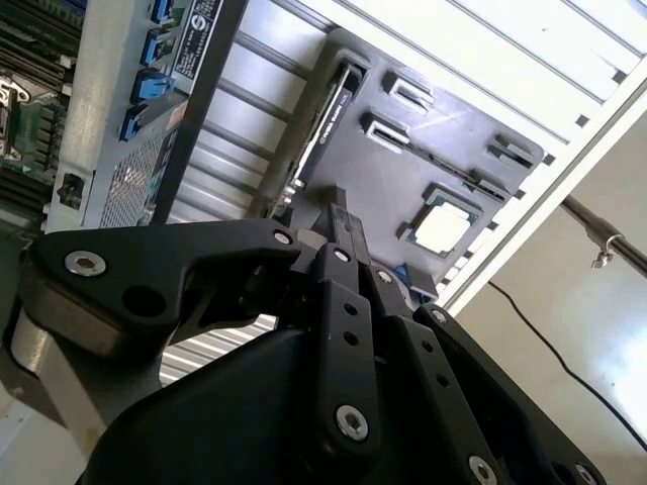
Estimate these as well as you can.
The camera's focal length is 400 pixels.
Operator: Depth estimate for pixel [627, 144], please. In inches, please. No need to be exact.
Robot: Roughly 48 in.
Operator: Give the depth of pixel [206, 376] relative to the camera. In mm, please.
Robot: Depth: 66 mm.
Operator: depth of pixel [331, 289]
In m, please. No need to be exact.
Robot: Estimated at 0.10 m.
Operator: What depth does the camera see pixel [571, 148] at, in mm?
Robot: Approximately 361 mm.
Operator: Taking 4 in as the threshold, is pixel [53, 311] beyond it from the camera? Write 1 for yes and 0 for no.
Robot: 0
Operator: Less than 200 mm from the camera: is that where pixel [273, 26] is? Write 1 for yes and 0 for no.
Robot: 0
